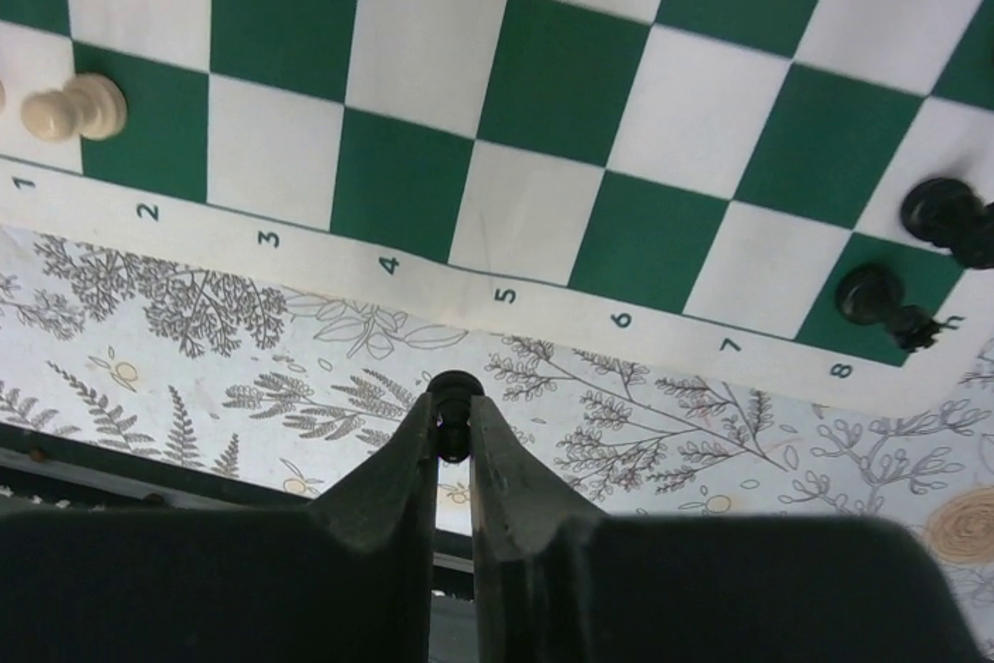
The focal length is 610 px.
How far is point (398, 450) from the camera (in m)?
0.10
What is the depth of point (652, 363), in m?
0.20
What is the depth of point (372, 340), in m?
0.20
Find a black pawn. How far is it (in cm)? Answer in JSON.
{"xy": [870, 292], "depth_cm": 17.5}
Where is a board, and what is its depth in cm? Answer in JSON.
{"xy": [592, 169], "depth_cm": 16.9}
